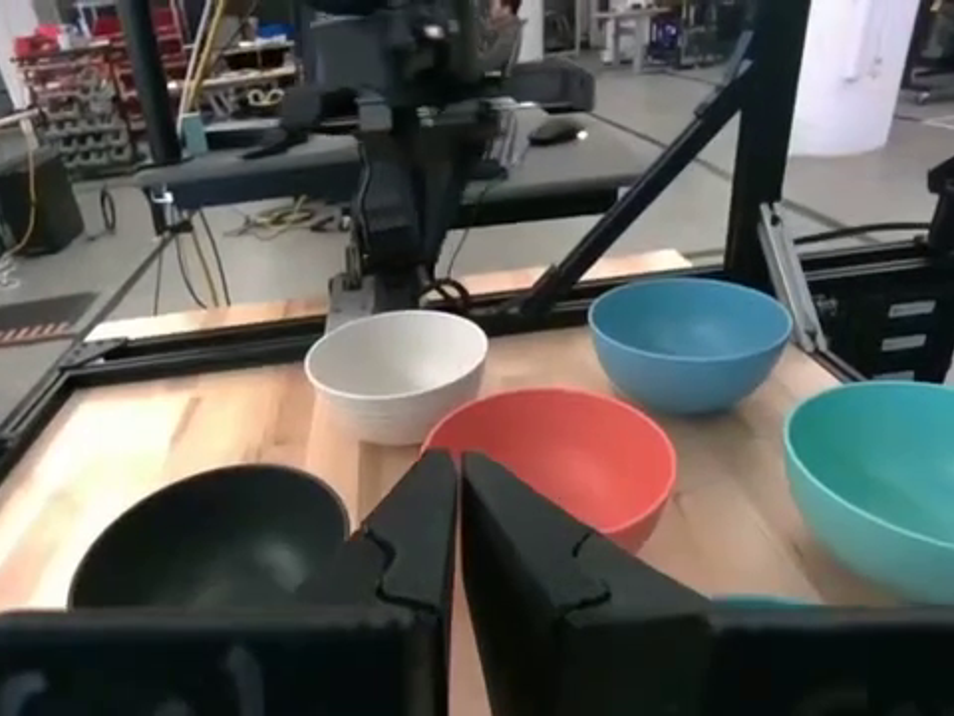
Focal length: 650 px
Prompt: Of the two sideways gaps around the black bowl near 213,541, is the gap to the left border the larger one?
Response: No.

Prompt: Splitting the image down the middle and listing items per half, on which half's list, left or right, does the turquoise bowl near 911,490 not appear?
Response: Left.

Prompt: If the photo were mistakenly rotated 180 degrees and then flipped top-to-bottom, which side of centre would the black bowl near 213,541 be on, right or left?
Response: Right.

